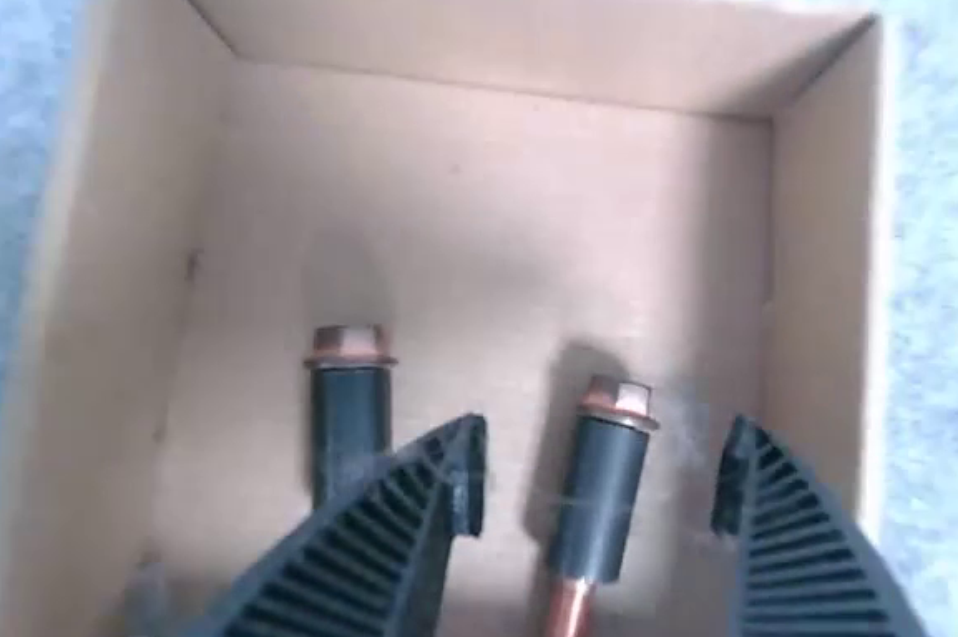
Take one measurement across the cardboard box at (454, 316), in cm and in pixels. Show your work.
Actual size ~ 15.4 cm
Edge pixels: (27, 305), (883, 328)
Size in the image = sqrt((883 - 27)**2 + (328 - 305)**2) = 856 px
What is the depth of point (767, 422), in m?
0.181
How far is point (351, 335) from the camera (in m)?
0.168
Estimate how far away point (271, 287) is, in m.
0.187
